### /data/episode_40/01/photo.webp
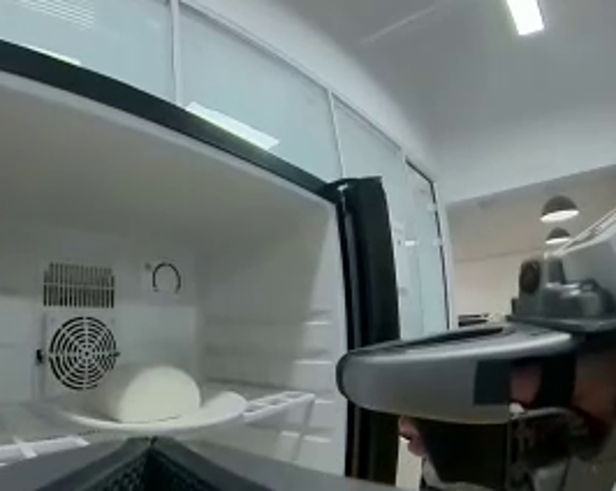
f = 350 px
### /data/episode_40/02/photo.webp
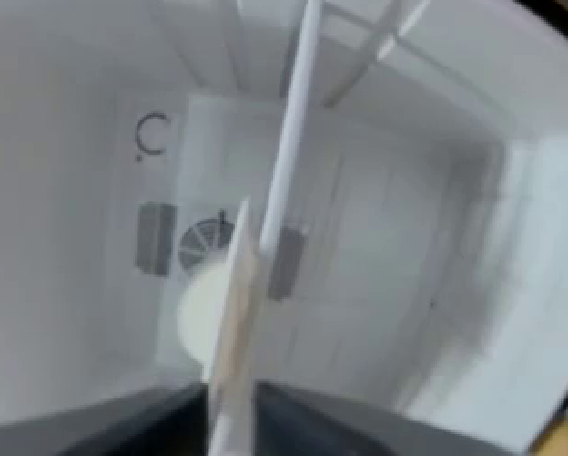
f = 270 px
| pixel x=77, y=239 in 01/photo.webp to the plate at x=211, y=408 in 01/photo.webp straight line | 224 mm. |
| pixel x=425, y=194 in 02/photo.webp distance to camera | 291 mm. |
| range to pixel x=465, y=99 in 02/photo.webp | 162 mm. |
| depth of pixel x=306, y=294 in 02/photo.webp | 300 mm. |
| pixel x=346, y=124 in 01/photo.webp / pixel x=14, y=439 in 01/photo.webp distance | 2264 mm. |
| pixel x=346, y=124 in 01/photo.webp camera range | 2194 mm. |
